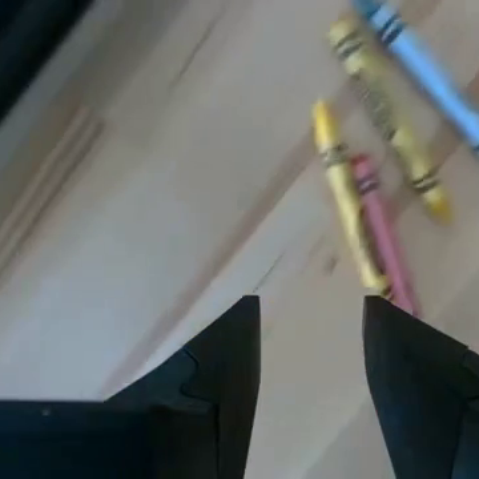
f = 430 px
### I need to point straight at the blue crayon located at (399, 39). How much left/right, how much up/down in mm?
Right by 36 mm; up by 73 mm

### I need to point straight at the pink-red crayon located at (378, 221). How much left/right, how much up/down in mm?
Right by 30 mm; up by 5 mm

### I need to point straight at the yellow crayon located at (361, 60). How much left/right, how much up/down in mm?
Right by 22 mm; up by 65 mm

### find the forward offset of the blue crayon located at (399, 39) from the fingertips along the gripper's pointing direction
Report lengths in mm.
83 mm

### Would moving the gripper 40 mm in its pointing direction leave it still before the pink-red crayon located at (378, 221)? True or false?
True

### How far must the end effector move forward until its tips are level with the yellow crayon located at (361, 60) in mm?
81 mm

